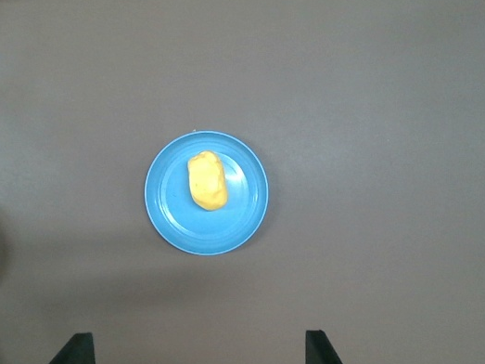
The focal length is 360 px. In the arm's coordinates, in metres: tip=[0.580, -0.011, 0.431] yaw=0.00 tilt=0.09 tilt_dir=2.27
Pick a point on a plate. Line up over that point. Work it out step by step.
Plate: pixel (236, 226)
Where the gripper would land: (230, 231)
Offset right in the image: about 0.009 m
Offset up in the image: about 0.009 m
Image right, in the arm's axes = (cos(yaw), sin(yaw)) = (cos(0.00), sin(0.00)) = (1.000, 0.000)
Image up, in the arm's axes = (-sin(yaw), cos(yaw)) = (0.000, 1.000)
Move = offset right * image right + offset up * image up = 0.009 * (1.000, 0.000) + 0.009 * (0.000, 1.000) = (0.009, 0.009) m
Target = tip + move = (0.580, -0.011) + (0.009, 0.009) = (0.589, -0.002) m
Length of the move = sqrt(0.009^2 + 0.009^2) = 0.013 m
Already lined up (within 0.02 m)? 0.013 < 0.02, so yes
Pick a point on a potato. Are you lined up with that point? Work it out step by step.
Potato: pixel (209, 180)
Where the gripper would land: (230, 231)
Offset right in the image: about -0.031 m
Offset up in the image: about 0.083 m
Image right, in the arm's axes = (cos(yaw), sin(yaw)) = (cos(0.00), sin(0.00)) = (1.000, 0.000)
Image up, in the arm's axes = (-sin(yaw), cos(yaw)) = (0.000, 1.000)
Move = offset right * image right + offset up * image up = -0.031 * (1.000, 0.000) + 0.083 * (0.000, 1.000) = (-0.031, 0.083) m
Target = tip + move = (0.580, -0.011) + (-0.031, 0.083) = (0.549, 0.072) m
Length of the move = sqrt((-0.031)^2 + 0.083^2) = 0.089 m
Lined up (within 0.02 m)? 0.089 >= 0.02, so no
